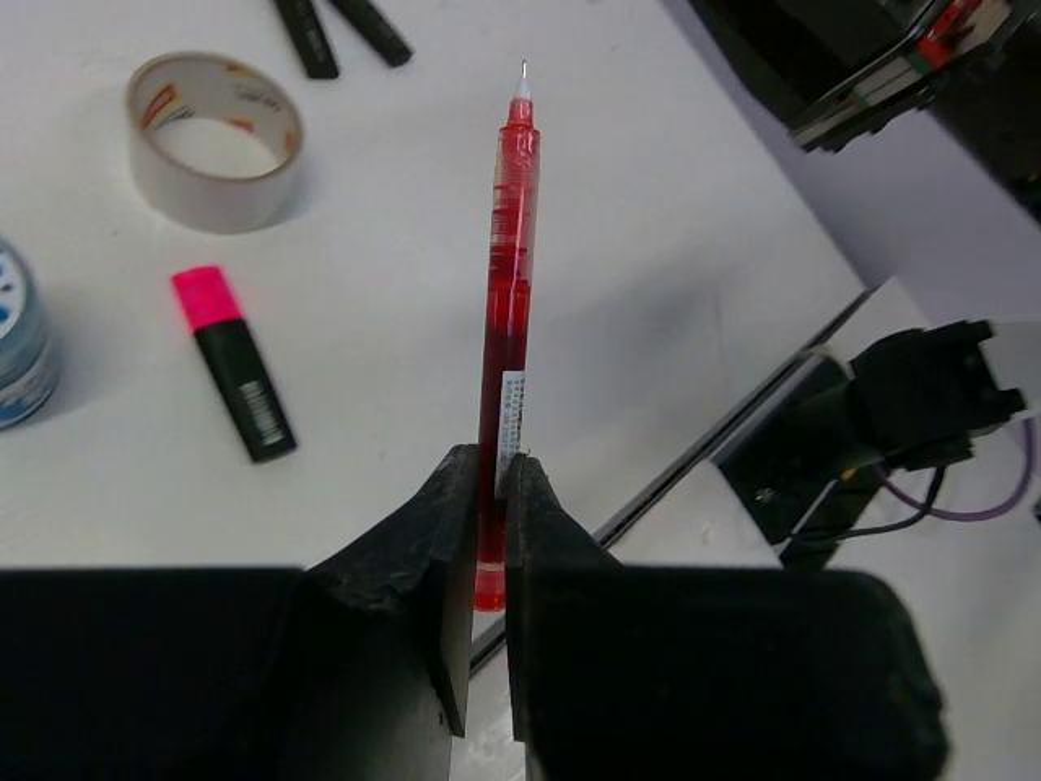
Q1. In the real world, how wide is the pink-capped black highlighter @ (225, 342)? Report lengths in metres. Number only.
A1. 0.023

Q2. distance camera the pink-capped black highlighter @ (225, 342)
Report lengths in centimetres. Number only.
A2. 31.6

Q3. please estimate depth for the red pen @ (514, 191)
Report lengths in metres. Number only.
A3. 0.135

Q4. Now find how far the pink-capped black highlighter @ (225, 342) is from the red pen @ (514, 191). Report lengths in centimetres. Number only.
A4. 23.2

